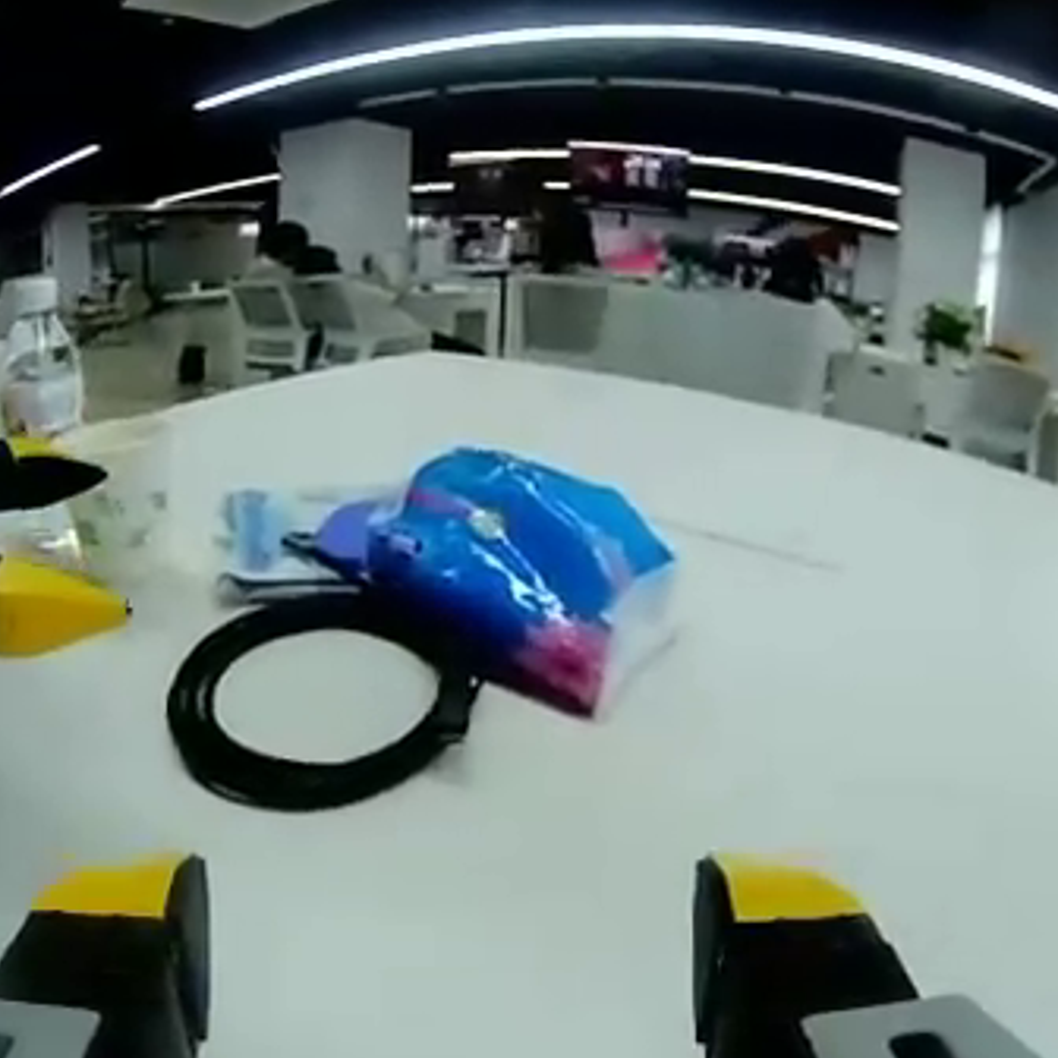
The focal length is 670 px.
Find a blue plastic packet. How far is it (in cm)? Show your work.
Location: (521, 555)
Endpoints: (467, 648), (596, 485)
Apparent span = sqrt((596 - 467)^2 + (648 - 485)^2) = 208 px
Actual span ≈ 9.2 cm
Distance from the camera = focal length * actual span / apparent span = 670 * 9.2 / 208 = 29.6 cm
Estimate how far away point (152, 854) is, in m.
0.19
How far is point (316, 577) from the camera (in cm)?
34.4
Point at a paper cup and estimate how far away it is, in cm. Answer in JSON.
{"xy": [121, 517], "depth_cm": 33.2}
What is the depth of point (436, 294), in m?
3.67
